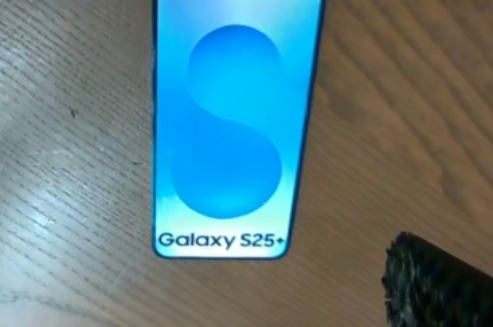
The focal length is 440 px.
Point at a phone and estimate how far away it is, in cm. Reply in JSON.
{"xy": [237, 32], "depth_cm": 19.6}
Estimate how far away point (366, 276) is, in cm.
26.1
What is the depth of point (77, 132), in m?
0.217
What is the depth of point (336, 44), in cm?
20.8
